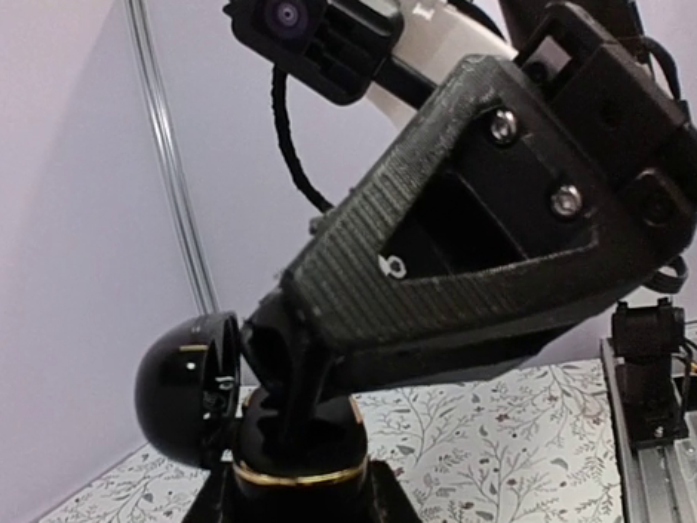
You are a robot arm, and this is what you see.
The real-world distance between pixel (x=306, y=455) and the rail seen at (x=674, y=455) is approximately 20.9 in.
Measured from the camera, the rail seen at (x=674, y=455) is 17.0 in away.
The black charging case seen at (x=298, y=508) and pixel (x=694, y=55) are 32.1 in apart.
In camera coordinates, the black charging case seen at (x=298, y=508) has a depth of 2.7 in.
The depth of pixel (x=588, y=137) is 4.2 in.
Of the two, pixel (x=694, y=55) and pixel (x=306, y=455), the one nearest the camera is pixel (x=306, y=455).
